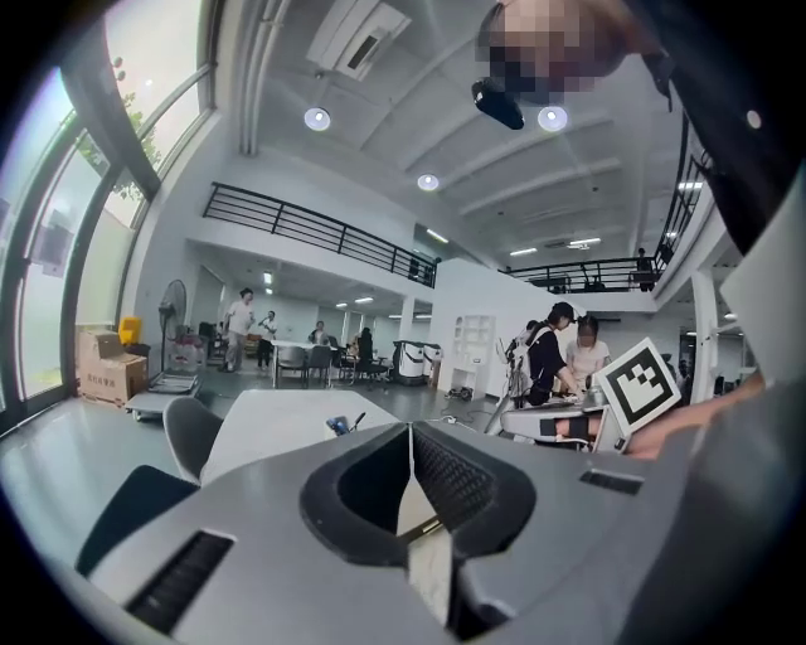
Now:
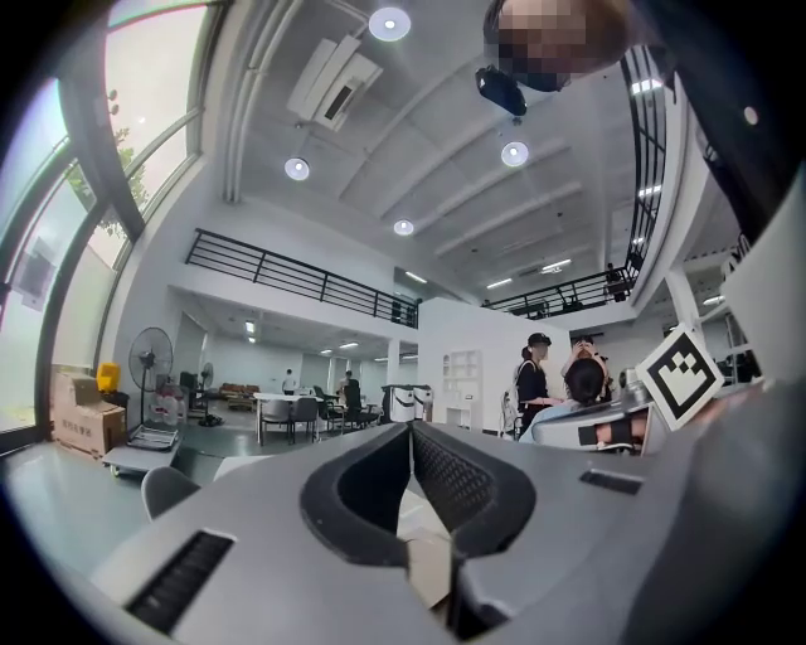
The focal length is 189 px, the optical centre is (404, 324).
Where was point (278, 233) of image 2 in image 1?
[297, 184]
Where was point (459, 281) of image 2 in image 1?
[481, 244]
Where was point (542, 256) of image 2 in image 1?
[571, 230]
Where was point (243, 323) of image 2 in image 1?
[261, 274]
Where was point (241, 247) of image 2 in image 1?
[258, 199]
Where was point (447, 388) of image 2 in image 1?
[457, 350]
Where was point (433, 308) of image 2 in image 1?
[452, 269]
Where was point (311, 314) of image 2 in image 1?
[329, 266]
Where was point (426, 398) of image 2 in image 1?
[435, 357]
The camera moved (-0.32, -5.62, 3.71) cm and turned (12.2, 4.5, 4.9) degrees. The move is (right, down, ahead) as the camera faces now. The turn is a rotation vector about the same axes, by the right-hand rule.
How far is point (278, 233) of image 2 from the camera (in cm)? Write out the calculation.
Match in image 1: (297, 184)
Lens distortion: too large to triangulate
Estimated depth ~ 372.3 cm
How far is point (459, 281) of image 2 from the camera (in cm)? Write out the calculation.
Match in image 1: (481, 244)
Lens distortion: small
Corrected for the turn = (481, 244) rotated by (-12.2, -4.5, -4.9) degrees = (455, 285)
Disparity in x = 455 - 459 = -4 px, too small to triangulate
Estimated depth ~ 789.9 cm
